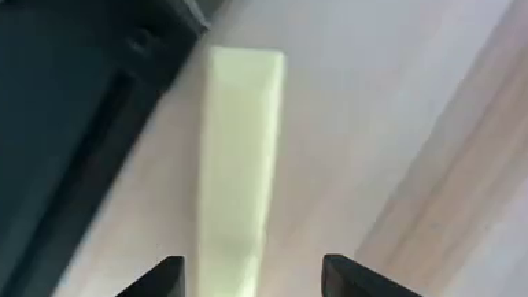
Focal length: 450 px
gripper centering move for the pale yellow handle: Left by 0.7cm, then up by 0.7cm.
TCP approach offset of the pale yellow handle: 1.9cm.
